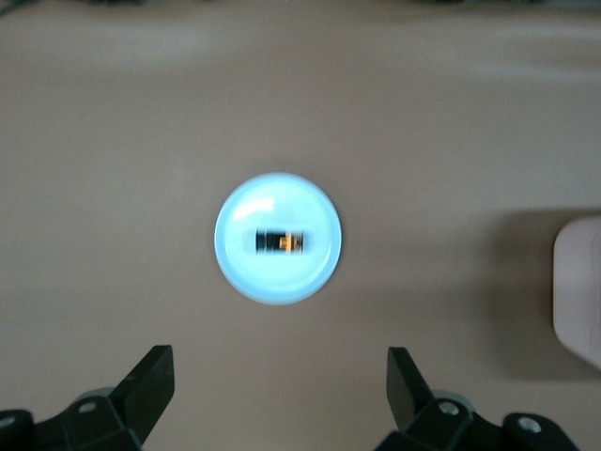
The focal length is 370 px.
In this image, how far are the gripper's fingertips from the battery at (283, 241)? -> 36.1 cm
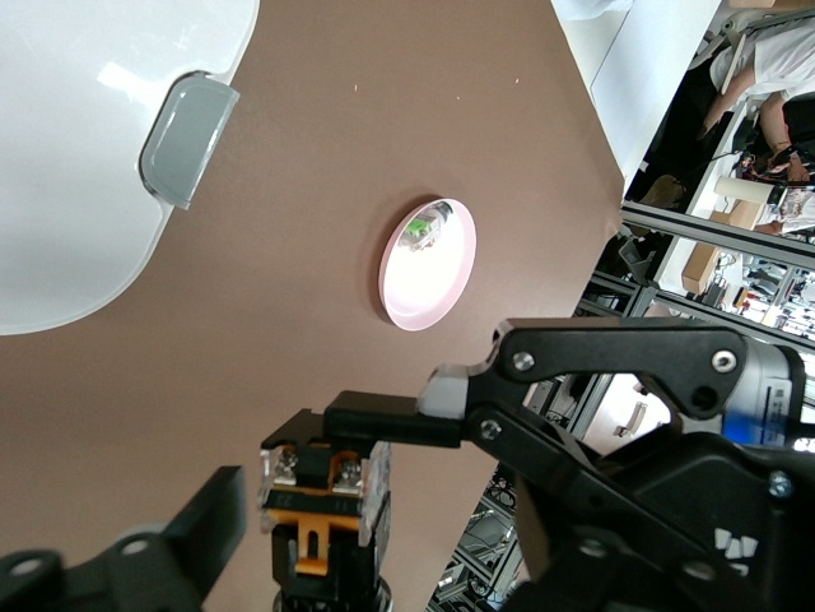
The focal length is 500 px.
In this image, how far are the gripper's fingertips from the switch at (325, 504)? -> 3.8 cm
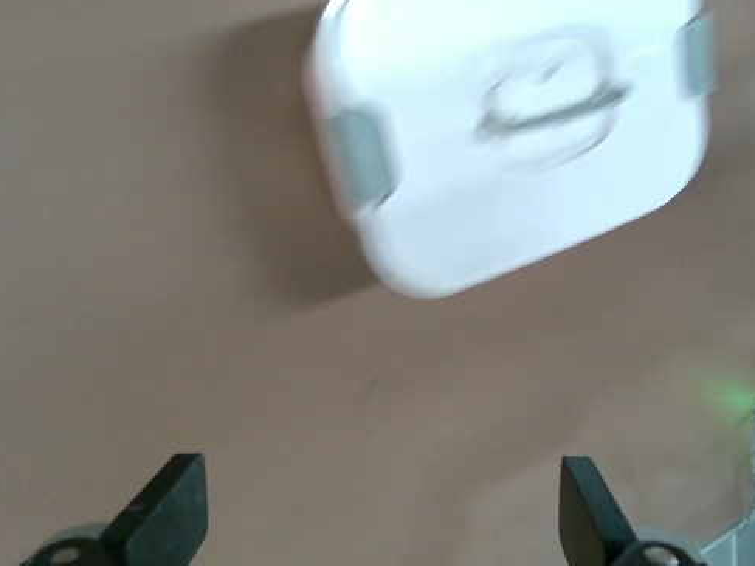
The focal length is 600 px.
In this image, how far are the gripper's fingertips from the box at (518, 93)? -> 34.8 cm
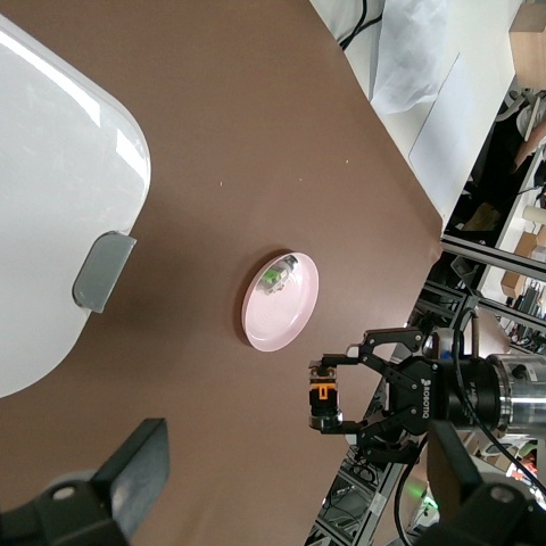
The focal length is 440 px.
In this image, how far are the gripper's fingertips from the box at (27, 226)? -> 24.5 cm
